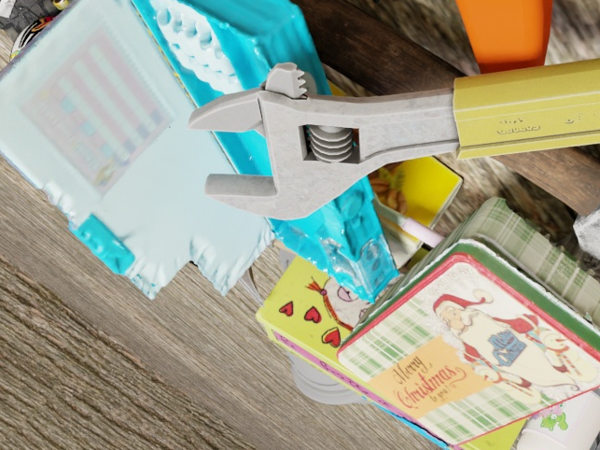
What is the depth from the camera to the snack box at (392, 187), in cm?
58.1
